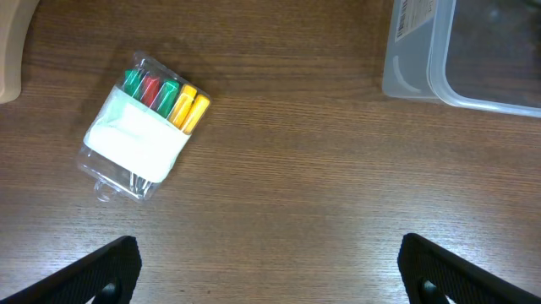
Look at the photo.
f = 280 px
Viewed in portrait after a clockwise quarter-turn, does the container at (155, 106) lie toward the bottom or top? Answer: top
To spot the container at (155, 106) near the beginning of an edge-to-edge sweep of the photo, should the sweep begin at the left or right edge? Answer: left
